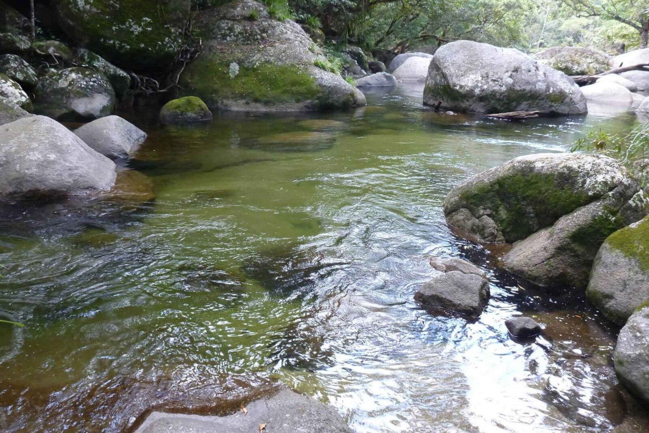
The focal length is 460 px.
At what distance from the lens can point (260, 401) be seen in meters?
2.47

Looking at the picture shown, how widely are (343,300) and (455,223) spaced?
206 cm

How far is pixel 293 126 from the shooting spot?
34.9 ft

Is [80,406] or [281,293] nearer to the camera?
[80,406]

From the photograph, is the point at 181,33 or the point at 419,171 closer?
the point at 419,171

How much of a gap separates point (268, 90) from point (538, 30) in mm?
62060

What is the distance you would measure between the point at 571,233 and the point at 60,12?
1147 centimetres

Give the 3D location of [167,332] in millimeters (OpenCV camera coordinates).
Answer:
(-1062, 783, 3127)

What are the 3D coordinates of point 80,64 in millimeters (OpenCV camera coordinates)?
(-5452, -3396, 10359)

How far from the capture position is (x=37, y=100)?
9.29m

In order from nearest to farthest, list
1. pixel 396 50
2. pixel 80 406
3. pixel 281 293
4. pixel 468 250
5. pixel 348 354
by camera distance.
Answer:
pixel 80 406, pixel 348 354, pixel 281 293, pixel 468 250, pixel 396 50

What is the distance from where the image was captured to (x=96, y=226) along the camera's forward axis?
4832mm

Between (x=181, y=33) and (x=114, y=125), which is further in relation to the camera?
(x=181, y=33)

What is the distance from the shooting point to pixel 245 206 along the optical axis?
5570mm

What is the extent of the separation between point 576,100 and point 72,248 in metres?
13.3

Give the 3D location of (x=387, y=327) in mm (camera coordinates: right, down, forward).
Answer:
(451, 793, 3316)

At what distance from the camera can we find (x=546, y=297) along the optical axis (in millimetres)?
3787

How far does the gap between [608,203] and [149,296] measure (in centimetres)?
386

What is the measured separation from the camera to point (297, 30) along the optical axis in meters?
14.1

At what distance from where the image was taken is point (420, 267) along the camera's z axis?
13.8 ft

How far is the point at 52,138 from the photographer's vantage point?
5.90 m

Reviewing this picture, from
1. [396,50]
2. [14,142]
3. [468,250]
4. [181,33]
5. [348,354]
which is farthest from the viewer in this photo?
[396,50]

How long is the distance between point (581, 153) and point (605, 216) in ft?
3.06
